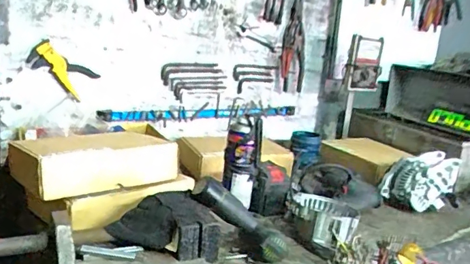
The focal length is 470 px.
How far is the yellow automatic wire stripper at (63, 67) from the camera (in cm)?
117.9
